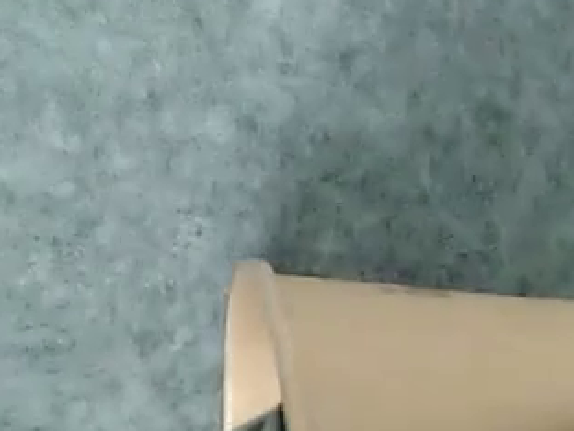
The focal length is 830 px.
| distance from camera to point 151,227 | 154 mm |
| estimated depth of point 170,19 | 147 mm |
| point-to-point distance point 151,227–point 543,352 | 72 mm |
